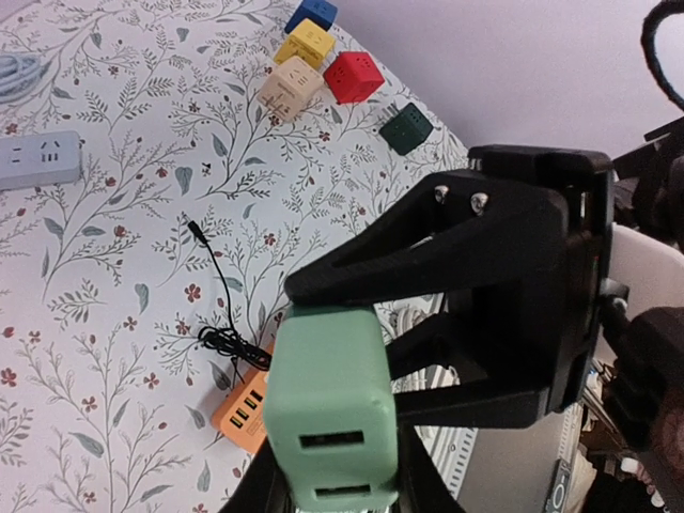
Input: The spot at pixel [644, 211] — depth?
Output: Depth: 0.124 m.
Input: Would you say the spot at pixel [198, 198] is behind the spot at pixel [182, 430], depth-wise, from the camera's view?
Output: Yes.
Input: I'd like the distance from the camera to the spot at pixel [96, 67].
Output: Estimated at 0.323 m.
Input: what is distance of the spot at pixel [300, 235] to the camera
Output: 0.417 m.
